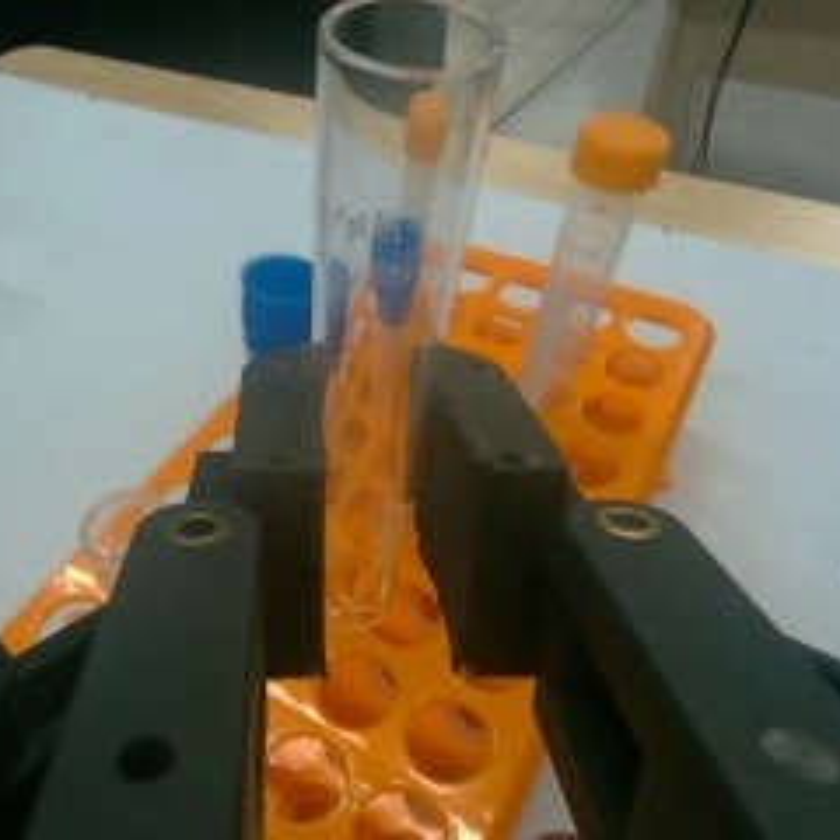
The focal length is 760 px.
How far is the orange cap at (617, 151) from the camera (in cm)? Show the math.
Actual size ≈ 2.0 cm
Edges: (579, 137), (660, 168)
Apparent size = √((660 - 579)² + (168 - 137)²) = 87 px
Depth = focal length × actual size / apparent size = 760 × 2.0 / 87 = 17.5 cm
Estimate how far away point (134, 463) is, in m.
0.290
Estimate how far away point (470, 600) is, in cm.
7.9
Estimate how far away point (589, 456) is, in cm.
21.5
